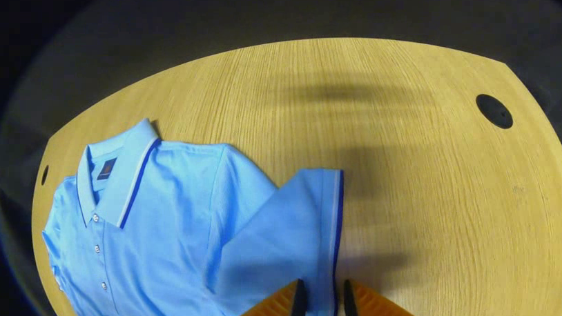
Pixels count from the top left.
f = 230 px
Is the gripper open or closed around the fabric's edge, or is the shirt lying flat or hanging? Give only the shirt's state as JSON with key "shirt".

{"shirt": "lying flat"}

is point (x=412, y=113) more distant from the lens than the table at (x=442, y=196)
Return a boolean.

True

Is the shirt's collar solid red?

No, the collar is light blue with white and dark trim along its edge.

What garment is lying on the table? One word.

Shirt

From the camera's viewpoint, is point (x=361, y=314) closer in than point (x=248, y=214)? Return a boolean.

True

